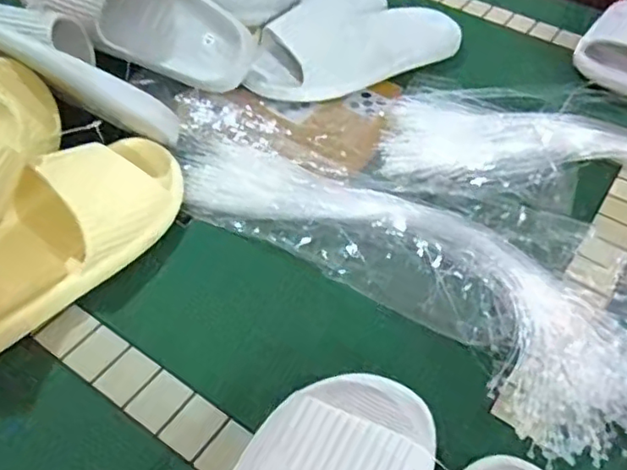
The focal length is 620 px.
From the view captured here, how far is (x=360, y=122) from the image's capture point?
0.636 metres

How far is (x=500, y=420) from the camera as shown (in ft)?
1.391

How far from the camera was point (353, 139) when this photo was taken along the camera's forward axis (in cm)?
61.6

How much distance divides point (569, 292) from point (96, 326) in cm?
35.8

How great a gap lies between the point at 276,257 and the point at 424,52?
1.119ft

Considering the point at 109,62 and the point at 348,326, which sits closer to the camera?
the point at 348,326

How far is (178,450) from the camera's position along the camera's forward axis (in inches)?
15.75

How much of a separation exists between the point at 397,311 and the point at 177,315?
171mm

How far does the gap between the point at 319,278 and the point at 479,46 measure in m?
0.410

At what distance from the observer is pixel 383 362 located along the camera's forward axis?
0.460m

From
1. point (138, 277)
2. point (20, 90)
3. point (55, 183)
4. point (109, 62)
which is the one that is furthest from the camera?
point (109, 62)

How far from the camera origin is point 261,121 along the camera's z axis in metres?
0.612

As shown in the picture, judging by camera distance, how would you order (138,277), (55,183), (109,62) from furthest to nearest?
(109,62) > (138,277) > (55,183)

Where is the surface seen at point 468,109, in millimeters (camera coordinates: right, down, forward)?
(158, -129, 642)

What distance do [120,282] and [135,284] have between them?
1.2cm

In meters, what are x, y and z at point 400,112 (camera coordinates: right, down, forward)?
(0.088, -0.126, 0.639)

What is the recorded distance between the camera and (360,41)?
687mm

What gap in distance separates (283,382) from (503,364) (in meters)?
0.160

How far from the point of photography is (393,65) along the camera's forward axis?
0.692 meters

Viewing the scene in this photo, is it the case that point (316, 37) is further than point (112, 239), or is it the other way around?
point (316, 37)

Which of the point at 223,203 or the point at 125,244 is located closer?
the point at 125,244

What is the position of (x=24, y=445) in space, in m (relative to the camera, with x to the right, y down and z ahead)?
(-0.205, 0.149, 0.426)

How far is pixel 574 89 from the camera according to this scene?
2.186 feet
